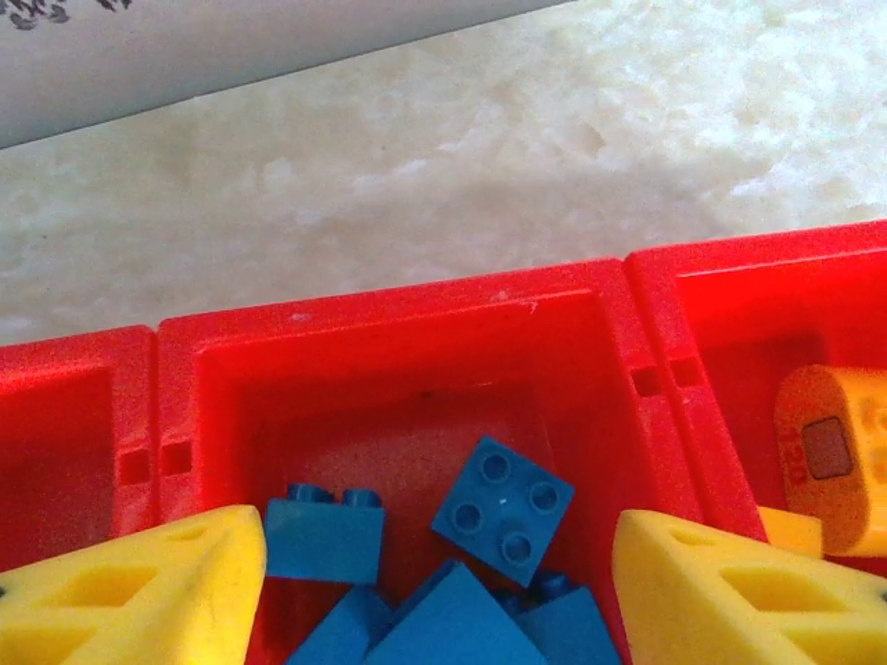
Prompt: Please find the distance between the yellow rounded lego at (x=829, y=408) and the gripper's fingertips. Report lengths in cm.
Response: 16

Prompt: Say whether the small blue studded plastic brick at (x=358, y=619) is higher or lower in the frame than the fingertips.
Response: Lower.

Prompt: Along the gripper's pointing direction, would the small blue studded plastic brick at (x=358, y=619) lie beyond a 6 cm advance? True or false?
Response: False.

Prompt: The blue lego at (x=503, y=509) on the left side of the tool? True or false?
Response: False.

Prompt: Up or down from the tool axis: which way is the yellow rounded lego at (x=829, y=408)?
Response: down

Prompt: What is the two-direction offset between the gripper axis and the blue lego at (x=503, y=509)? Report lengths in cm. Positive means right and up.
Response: [2, -4]

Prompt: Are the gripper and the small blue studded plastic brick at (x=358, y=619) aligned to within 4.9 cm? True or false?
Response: False.

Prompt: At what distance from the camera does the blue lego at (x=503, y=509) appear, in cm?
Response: 16

